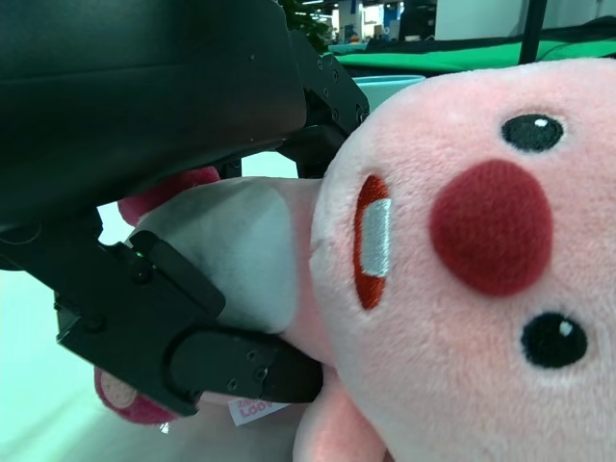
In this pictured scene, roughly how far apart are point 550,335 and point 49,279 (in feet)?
0.27

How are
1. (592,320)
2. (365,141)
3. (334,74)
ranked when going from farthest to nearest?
(334,74), (365,141), (592,320)

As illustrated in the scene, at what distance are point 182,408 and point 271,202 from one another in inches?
1.93

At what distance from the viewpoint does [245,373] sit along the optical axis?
0.09m

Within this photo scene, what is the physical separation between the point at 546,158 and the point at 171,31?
65 millimetres

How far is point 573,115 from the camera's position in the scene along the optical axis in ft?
0.20

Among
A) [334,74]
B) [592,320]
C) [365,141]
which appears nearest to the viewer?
[592,320]

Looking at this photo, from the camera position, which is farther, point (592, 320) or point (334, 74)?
point (334, 74)

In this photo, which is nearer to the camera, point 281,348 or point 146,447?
point 281,348

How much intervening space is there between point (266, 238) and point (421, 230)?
3.6 cm

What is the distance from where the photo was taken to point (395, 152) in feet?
0.23

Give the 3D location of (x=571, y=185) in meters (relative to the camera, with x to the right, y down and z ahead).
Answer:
(0.039, -0.007, 0.058)

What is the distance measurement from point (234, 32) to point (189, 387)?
74 mm

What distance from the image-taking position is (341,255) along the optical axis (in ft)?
0.24

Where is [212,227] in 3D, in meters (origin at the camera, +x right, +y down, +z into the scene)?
(-0.024, -0.001, 0.089)

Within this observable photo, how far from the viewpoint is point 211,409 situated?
14.1cm

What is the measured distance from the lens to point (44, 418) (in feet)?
0.46

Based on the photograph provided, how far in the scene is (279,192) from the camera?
9.0 cm

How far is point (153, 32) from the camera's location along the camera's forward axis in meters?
0.06

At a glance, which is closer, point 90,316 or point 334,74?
point 90,316

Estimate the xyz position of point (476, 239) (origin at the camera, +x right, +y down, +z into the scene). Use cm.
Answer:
(2.5, 0.1, 5.9)

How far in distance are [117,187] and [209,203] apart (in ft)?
0.10

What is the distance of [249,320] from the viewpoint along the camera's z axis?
90 mm
